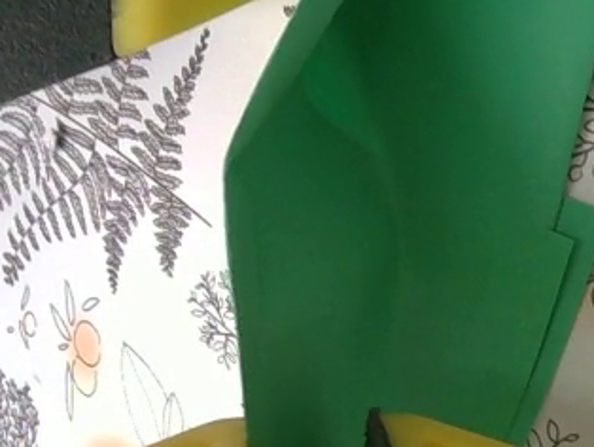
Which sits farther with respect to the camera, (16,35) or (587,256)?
(587,256)

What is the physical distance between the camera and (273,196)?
0.10 metres

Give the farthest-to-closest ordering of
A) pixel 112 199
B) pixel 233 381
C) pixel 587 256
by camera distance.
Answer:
pixel 112 199 → pixel 233 381 → pixel 587 256

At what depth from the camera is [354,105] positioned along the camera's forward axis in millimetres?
113

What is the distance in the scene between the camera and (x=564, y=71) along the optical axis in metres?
0.10

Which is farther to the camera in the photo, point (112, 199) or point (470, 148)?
point (112, 199)

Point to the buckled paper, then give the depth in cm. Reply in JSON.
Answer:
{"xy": [454, 91], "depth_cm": 10.6}

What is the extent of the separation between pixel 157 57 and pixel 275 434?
0.09 meters

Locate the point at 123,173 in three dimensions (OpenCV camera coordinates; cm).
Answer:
(-3.7, -1.1, 15.9)

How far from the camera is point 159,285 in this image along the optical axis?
0.507ft

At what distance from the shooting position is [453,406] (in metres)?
0.11

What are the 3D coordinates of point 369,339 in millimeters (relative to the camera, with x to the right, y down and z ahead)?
(11, 17, 108)

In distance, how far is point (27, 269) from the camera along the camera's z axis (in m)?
0.19

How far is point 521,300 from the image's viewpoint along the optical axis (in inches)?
4.06

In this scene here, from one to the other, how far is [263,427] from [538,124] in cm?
5.3

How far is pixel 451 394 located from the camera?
0.363 feet

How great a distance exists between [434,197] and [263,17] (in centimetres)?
4.7

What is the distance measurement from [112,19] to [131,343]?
9.8 centimetres
